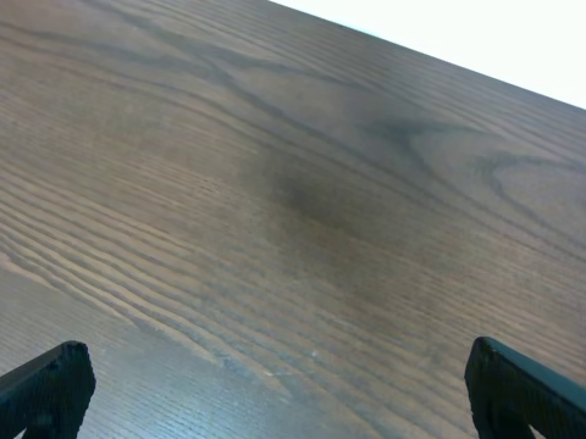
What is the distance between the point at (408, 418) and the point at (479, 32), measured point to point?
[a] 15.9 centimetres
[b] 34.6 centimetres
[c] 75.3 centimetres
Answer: [b] 34.6 centimetres
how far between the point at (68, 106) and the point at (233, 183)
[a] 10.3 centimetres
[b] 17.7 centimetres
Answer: [b] 17.7 centimetres
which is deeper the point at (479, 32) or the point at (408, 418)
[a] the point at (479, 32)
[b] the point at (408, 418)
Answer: [a] the point at (479, 32)
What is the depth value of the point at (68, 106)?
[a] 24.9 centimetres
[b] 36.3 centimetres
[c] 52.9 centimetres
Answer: [b] 36.3 centimetres
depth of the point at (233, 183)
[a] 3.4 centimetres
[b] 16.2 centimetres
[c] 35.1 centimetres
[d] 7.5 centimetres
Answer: [c] 35.1 centimetres
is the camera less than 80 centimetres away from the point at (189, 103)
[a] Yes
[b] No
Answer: [a] Yes
